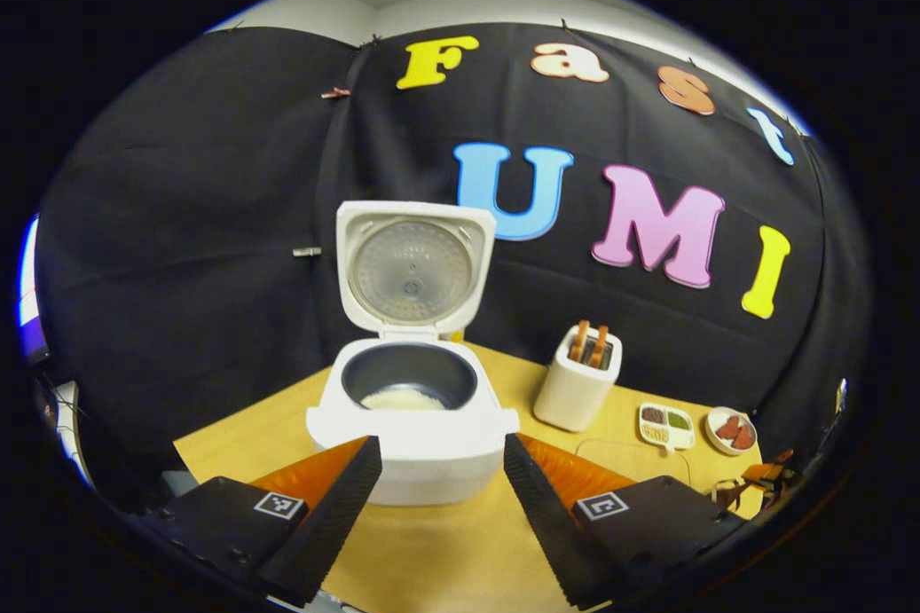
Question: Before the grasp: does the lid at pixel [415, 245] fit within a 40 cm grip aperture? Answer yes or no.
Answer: yes

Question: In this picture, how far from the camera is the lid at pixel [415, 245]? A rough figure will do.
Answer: In camera coordinates, the lid at pixel [415, 245] has a depth of 42 cm.

